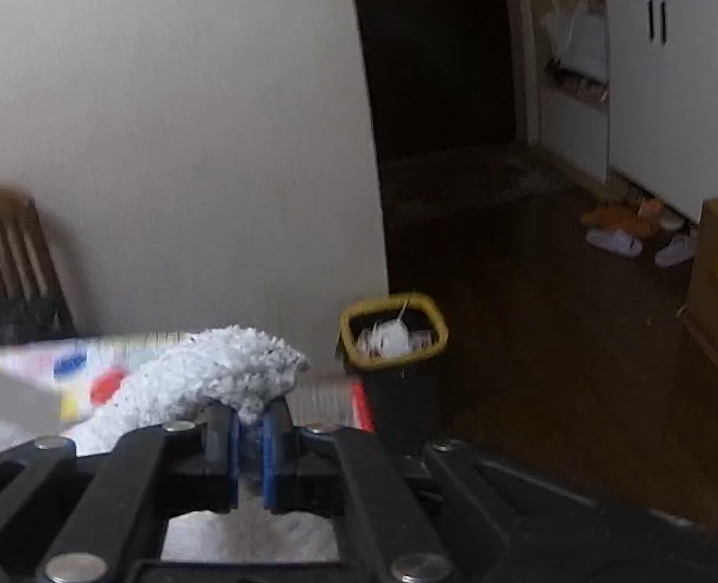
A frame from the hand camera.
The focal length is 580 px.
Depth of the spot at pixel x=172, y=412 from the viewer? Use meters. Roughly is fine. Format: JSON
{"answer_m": 0.12}

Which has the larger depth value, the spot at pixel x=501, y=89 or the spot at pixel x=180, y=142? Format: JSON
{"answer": "spot at pixel x=501, y=89"}

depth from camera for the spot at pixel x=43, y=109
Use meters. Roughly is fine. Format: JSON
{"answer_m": 1.03}

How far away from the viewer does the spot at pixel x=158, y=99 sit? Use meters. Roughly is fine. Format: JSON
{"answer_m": 1.08}

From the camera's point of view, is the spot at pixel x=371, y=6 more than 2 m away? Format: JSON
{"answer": true}

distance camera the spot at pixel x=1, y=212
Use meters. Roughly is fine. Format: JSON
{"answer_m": 1.03}

